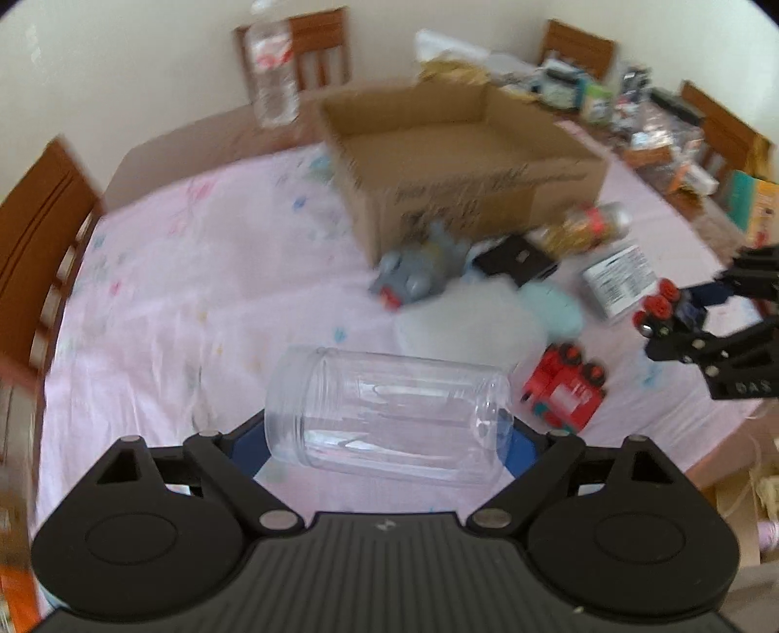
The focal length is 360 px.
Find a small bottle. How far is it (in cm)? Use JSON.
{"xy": [347, 412], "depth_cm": 11.6}
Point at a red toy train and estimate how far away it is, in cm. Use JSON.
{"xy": [564, 392], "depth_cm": 20.3}
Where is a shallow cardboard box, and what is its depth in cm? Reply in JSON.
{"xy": [474, 159], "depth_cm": 38.8}
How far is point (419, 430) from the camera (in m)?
0.114
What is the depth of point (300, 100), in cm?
57.1
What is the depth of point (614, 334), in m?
0.257
